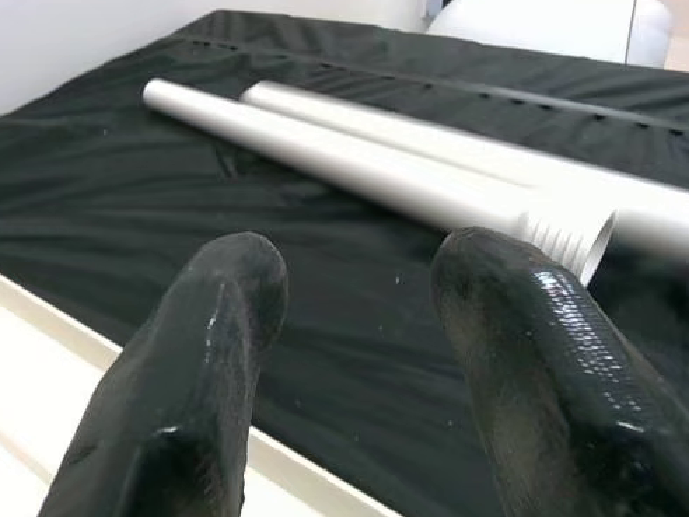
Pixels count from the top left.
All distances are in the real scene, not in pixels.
Distance of point x=233, y=310 relative to point x=240, y=363? -> 7 millimeters
Give the depth of point x=541, y=498 relative to the camera. -> 69 millimeters
Please report the distance between the lens and point x=387, y=128. -> 487 millimeters
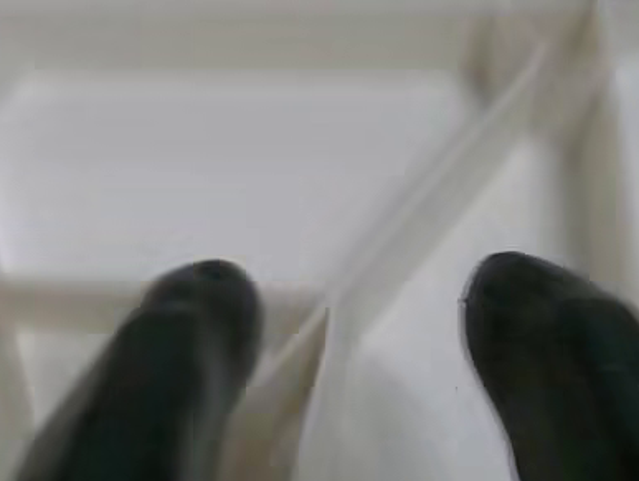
Distance of point x=621, y=349 relative to point x=459, y=68? -> 124 millimeters
Give the depth of point x=603, y=394 relative to the camera. -> 64 millimeters
Please report the distance between the lens and point x=540, y=171. -> 162 millimeters
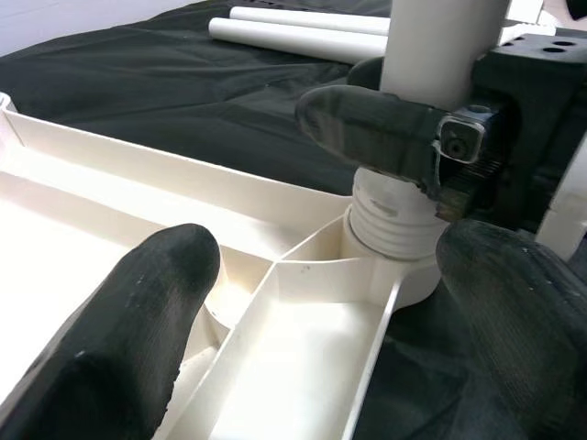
Distance of point x=448, y=53 relative to point x=144, y=73? -> 426 millimeters
Give the depth of point x=144, y=73 relative to the camera. -> 444 millimeters
Please report the distance between the lens and point x=278, y=47. -> 479 millimeters
